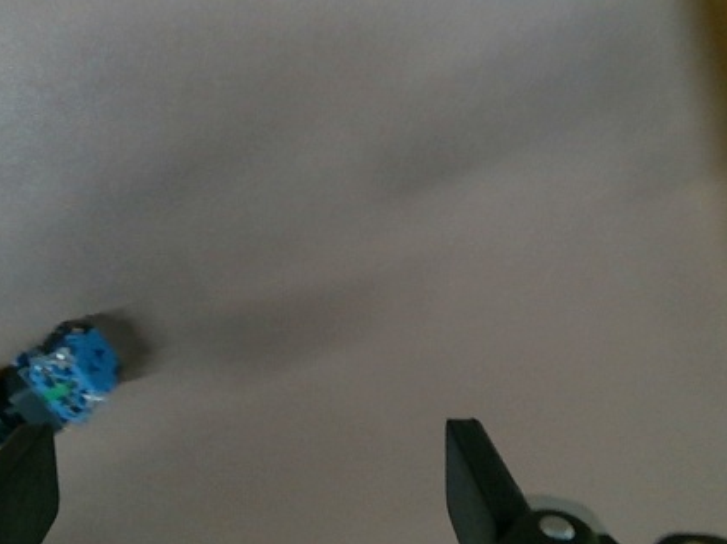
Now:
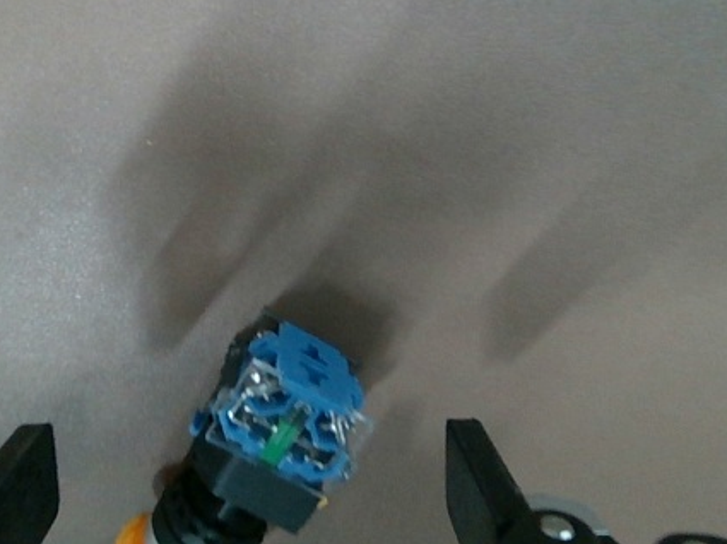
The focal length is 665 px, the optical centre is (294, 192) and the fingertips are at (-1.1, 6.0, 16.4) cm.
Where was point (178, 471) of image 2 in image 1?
out of view
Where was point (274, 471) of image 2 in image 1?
[46, 404]
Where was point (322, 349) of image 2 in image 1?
[105, 352]
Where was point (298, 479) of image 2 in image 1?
[56, 414]
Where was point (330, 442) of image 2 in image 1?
[83, 404]
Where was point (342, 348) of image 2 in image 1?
[119, 355]
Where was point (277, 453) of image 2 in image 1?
[52, 396]
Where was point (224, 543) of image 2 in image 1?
[2, 426]
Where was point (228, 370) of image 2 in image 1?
[49, 342]
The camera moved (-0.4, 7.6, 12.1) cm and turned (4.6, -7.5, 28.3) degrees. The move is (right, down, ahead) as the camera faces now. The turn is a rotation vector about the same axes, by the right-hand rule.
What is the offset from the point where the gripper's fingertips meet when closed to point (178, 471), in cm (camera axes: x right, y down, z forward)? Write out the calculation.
Match in image 1: out of view, so can't triangulate
Depth by eye ≈ 19.3 cm
Right of the camera = (x - centre x) · depth / focal length = (178 - 294) · 19.3 / 665 = -3.4 cm
Down from the camera = (y - centre y) · depth / focal length = (471 - 192) · 19.3 / 665 = 8.1 cm
Offset = (right, down, depth) - fingertips = (-3.4, 8.1, 19.3) - (-1.1, 6.0, 16.4) = (-2.3, 2.1, 2.9) cm
Between the fingers? no
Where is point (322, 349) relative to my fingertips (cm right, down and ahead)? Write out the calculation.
Match in image 1: (105, 352)
Lens distortion: small
Without the rotation = (105, 352) rotated by (-4.6, 7.5, -28.3) degrees = (300, 455)
Parallax in y = 455 - 349 = 106 px
Pixels from centre = 455 - 192 = 263 px
Depth = (focal length · move down - pixels from centre · move ahead) / parallax = (665 · 7.6 - 263 · 12.1) / 106 = (5054 - 3182.3) / 106 = 1871.7 / 106 = 17.7 cm
Right of the camera = (x - centre x) · depth / focal length = (322 - 294) · 17.7 / 665 = 0.7 cm
Down from the camera = (y - centre y) · depth / focal length = (349 - 192) · 17.7 / 665 = 4.2 cm
Offset = (right, down, depth) - fingertips = (0.7, 4.2, 17.7) - (-1.1, 6.0, 16.4) = (1.8, -1.8, 1.3) cm
Between the fingers? maybe
